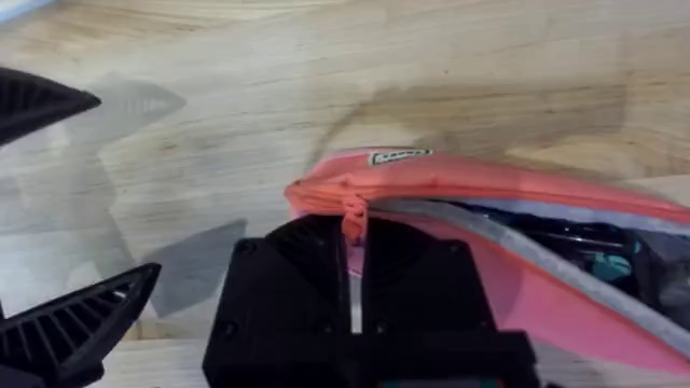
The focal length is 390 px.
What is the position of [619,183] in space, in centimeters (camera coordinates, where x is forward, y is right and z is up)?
(24.7, 16.9, 0.3)

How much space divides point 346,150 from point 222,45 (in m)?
0.119

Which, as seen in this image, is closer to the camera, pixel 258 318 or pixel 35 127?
pixel 258 318

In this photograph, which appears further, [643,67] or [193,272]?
[193,272]

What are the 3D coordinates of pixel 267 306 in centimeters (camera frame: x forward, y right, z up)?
(13.6, -2.8, -4.1)

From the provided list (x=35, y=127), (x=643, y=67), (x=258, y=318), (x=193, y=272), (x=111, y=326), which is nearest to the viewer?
(x=258, y=318)

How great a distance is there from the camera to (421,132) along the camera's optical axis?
26.5 cm

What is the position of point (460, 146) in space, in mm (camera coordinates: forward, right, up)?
(261, 73, 28)

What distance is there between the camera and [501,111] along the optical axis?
0.840 ft

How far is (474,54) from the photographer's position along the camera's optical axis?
0.843ft

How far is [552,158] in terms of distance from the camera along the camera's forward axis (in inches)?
9.96

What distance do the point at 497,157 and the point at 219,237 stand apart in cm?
20.4

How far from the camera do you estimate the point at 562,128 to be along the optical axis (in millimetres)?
251

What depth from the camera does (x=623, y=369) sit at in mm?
251

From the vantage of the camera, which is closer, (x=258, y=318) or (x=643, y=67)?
(x=258, y=318)

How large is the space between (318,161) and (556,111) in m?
0.159

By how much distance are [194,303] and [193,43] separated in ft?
0.634

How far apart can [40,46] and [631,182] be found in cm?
43.7

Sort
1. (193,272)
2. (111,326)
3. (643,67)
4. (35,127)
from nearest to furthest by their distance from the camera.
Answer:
(111,326)
(35,127)
(643,67)
(193,272)

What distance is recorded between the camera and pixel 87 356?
0.174 meters

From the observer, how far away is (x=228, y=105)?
28.6 cm

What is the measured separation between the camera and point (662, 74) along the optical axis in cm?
24.0

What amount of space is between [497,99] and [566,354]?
0.172m
